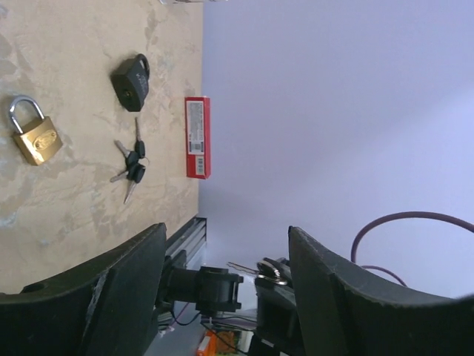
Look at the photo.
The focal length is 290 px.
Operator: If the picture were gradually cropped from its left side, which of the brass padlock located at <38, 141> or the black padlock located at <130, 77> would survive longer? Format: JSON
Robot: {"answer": "the black padlock"}
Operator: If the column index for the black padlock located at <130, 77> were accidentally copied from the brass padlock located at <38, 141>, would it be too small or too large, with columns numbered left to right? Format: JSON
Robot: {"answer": "too small"}
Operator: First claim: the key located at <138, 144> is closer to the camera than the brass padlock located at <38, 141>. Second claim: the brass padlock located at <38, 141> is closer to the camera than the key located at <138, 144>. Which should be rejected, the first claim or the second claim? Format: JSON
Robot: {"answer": "the first claim"}
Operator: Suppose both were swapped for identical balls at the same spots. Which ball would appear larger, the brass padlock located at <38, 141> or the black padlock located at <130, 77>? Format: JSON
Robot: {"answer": "the brass padlock"}
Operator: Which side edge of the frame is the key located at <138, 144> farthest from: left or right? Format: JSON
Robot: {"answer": "right"}
